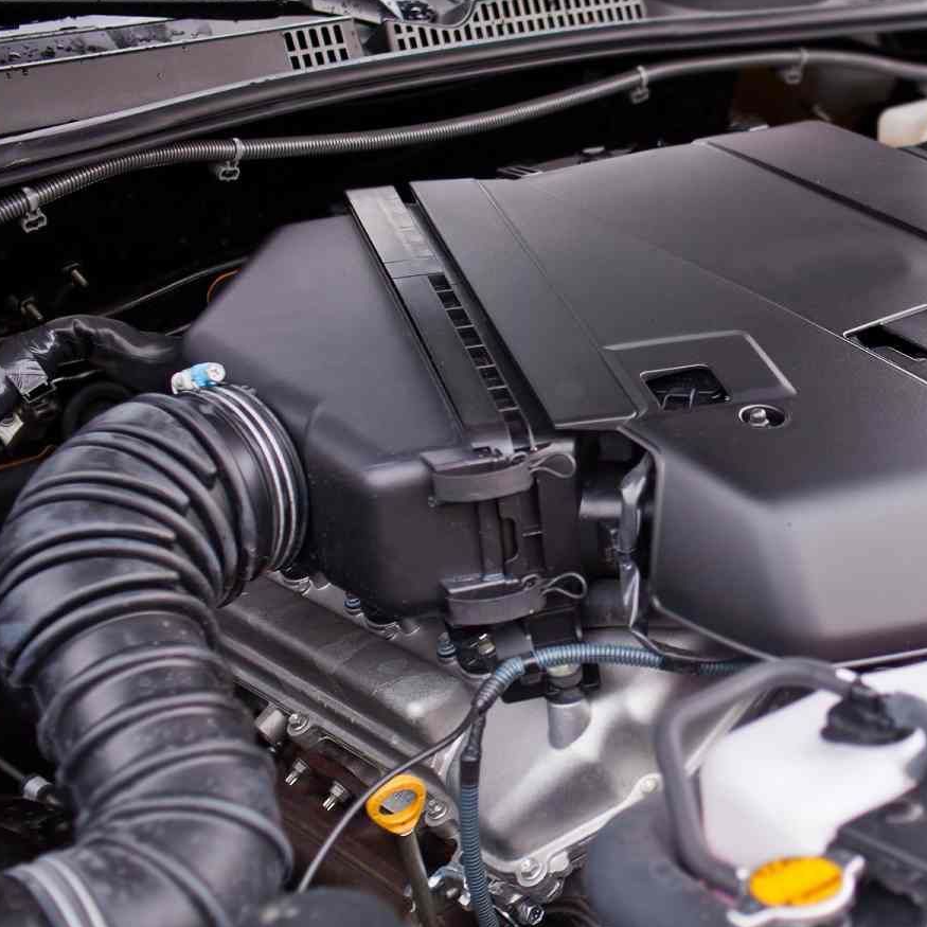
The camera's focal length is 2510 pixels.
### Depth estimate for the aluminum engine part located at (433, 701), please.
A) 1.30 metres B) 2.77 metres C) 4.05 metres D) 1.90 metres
A)

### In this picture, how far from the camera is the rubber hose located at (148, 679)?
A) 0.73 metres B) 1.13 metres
B)

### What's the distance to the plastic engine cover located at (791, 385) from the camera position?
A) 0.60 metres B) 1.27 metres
B)

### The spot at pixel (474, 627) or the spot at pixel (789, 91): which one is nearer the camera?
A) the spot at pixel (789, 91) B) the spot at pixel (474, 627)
B)

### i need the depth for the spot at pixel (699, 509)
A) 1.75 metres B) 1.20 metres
B)

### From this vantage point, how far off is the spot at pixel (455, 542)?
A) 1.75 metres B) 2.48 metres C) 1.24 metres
C)

